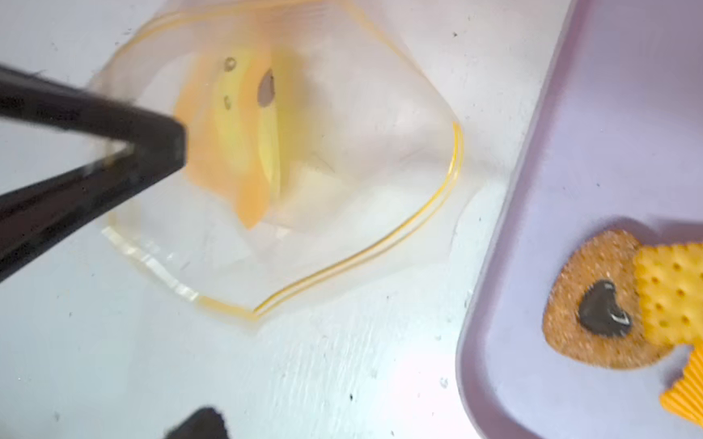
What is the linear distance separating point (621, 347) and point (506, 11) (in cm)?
14.5

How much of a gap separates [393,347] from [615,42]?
0.169 metres

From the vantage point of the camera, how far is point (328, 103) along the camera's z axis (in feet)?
0.968

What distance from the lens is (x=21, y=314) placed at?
454 millimetres

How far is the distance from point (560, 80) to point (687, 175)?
6.6cm

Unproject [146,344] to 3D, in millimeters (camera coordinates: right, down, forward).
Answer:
(-113, 64, 380)

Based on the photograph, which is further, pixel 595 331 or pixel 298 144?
pixel 298 144

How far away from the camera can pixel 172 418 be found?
367mm

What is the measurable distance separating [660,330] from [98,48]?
0.384 metres

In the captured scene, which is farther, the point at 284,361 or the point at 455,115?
the point at 284,361

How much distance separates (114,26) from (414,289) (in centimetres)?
27.2

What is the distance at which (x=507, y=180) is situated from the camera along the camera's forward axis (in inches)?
9.39

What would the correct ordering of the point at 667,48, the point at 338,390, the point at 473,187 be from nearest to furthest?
1. the point at 667,48
2. the point at 473,187
3. the point at 338,390

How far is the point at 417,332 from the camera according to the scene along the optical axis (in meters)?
0.270

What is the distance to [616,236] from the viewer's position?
20.6 centimetres

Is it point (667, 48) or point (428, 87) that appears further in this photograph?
point (428, 87)

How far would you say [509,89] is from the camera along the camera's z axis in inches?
9.27

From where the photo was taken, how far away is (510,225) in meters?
0.237

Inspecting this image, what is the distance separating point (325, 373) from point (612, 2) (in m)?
0.219

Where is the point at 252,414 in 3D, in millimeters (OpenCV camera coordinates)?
(-46, 93, 331)

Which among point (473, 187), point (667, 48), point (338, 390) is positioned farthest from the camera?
point (338, 390)

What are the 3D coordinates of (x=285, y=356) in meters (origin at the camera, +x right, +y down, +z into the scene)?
(-0.030, 0.064, 0.317)

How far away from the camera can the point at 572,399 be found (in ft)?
0.742
